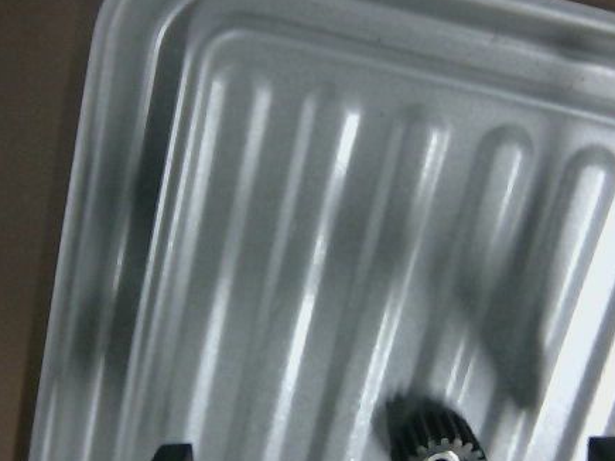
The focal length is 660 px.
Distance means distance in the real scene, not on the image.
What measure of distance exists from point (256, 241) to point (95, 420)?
60 millimetres

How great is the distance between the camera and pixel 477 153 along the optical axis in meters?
0.144

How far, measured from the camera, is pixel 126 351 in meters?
0.159

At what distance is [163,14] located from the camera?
138 millimetres

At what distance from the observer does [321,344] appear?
15.6cm

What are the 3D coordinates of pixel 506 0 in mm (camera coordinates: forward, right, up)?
(131, 41, 47)

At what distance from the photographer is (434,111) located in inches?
5.62

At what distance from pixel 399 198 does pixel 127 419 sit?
8.5 cm

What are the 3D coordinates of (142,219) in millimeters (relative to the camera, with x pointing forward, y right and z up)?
(151, -38, 2)

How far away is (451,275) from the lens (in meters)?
0.151

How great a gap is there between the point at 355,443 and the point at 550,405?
0.048 meters

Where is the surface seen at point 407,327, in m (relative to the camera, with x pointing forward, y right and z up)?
(0.154, 0.024, -0.023)

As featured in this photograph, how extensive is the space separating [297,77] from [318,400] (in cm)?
7.7

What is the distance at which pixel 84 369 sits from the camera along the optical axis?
0.524 feet

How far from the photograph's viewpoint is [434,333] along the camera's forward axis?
0.506ft

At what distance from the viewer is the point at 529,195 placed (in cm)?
14.6

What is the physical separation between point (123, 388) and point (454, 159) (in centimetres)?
9.5

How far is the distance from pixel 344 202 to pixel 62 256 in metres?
0.065
